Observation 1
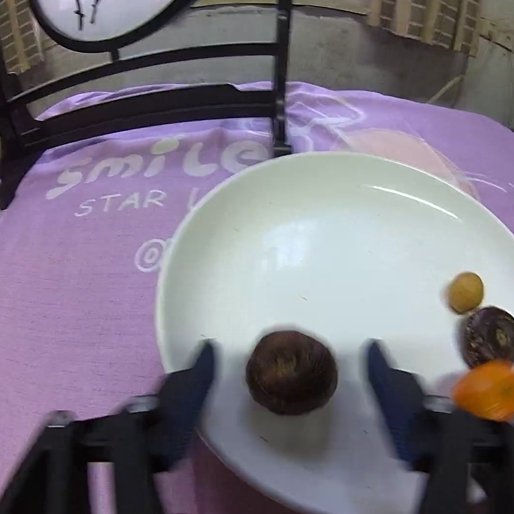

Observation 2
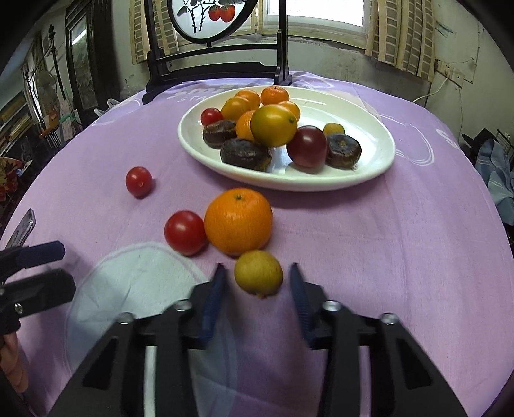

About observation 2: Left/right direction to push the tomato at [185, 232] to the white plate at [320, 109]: right.
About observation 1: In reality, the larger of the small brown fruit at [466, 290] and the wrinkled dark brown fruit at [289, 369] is the wrinkled dark brown fruit.
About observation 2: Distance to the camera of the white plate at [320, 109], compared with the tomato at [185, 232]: farther.
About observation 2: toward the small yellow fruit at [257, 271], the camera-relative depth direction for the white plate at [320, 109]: closer
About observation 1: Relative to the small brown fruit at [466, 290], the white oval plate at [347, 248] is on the left in the image.
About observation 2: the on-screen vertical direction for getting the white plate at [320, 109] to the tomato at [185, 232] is down
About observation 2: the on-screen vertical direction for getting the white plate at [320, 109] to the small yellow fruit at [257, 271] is down
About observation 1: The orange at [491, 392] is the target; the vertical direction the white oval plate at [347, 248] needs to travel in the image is down.
